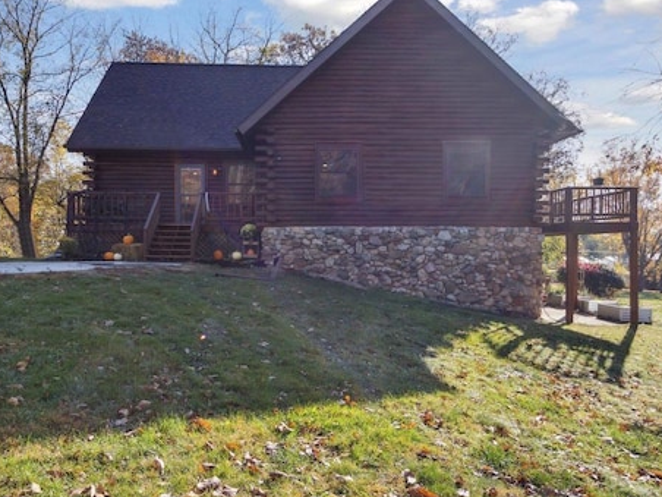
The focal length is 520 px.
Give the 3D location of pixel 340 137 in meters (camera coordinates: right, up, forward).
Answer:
(0.26, 3.22, 14.90)

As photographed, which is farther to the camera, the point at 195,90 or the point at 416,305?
the point at 195,90

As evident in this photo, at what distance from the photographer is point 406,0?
14.6m

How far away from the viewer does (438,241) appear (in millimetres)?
15072

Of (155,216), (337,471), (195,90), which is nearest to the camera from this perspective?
(337,471)

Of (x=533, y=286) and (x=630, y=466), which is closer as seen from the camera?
(x=630, y=466)

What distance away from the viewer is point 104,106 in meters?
18.8

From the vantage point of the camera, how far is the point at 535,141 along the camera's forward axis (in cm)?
1529

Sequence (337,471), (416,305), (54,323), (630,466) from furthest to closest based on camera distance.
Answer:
(416,305)
(54,323)
(630,466)
(337,471)

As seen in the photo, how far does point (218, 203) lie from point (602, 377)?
12558 millimetres

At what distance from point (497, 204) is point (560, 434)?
31.9ft

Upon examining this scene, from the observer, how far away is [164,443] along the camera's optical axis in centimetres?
457

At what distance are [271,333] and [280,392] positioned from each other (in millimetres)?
2274

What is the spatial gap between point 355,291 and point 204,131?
8.59m

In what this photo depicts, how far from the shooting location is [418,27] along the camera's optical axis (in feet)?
48.7

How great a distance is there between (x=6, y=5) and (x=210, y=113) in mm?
12458

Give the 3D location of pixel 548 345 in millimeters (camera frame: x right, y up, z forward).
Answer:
(4769, -2119, 11610)

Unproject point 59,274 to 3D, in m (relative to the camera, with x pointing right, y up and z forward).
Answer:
(-5.68, -0.55, 10.54)

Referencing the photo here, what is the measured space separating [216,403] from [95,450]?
150cm

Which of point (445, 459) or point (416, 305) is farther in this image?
point (416, 305)

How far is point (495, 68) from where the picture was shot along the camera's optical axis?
48.2 feet

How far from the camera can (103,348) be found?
6581mm

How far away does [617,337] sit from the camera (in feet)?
44.2
